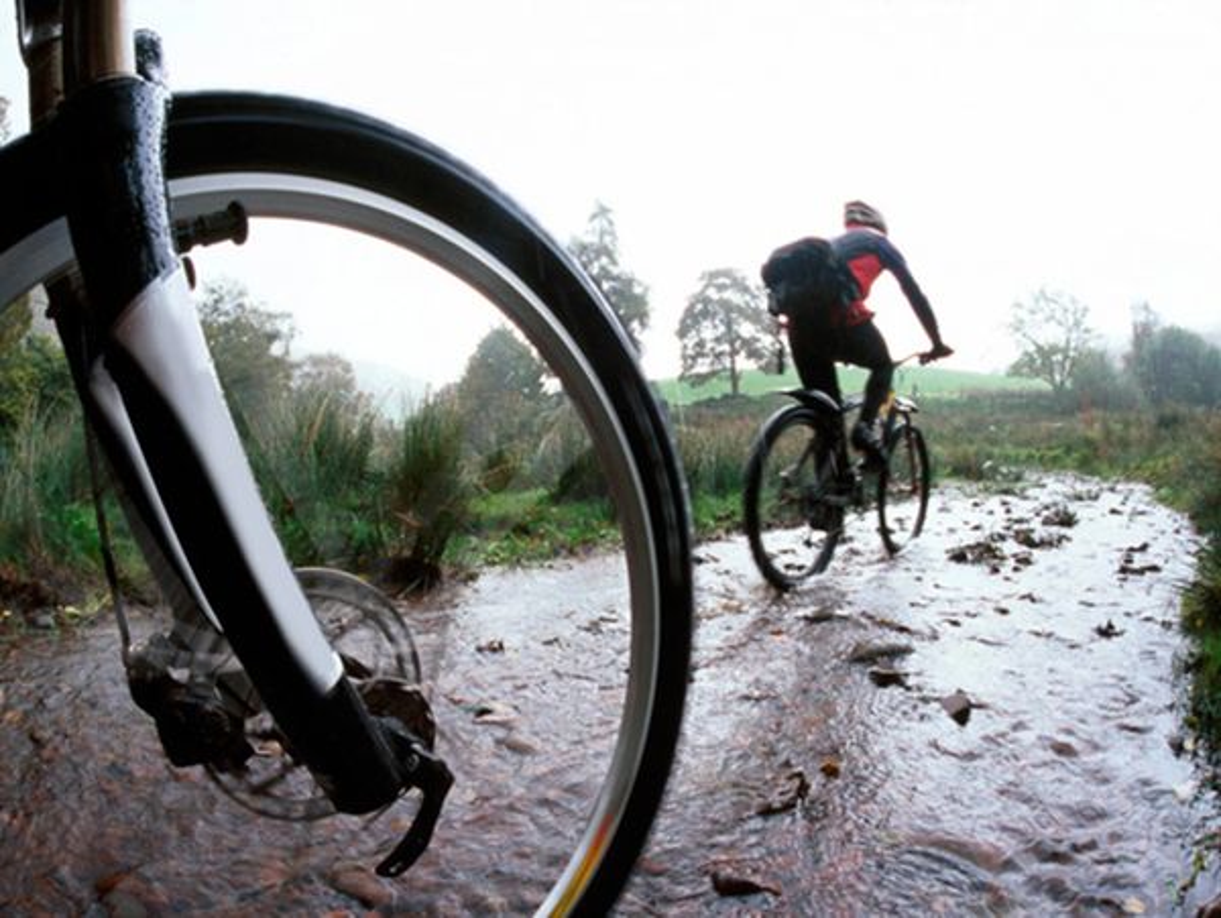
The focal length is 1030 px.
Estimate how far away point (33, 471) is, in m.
3.600
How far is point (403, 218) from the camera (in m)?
1.703
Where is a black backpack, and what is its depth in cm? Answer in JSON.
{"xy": [808, 279], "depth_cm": 461.8}
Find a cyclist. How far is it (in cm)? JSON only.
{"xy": [859, 324], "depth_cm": 481.8}
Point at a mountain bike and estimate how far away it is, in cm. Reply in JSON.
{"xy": [831, 483], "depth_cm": 472.4}
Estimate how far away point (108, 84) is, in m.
1.534
